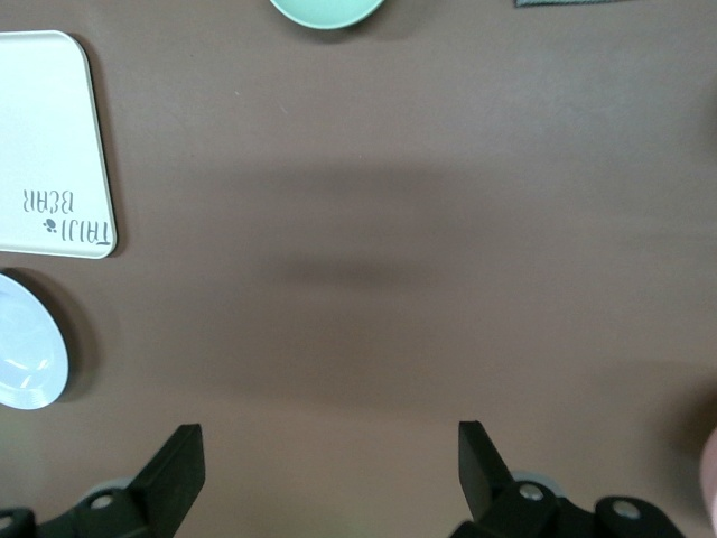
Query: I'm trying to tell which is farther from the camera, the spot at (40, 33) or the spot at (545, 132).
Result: the spot at (40, 33)
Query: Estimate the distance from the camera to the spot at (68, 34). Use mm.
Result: 490 mm
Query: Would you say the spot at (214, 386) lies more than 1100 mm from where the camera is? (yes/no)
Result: no
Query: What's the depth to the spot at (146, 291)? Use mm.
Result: 571 mm
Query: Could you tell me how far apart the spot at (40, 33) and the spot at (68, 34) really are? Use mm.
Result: 30 mm
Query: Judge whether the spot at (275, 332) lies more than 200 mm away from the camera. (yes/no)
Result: yes
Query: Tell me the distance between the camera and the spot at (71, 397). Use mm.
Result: 664 mm
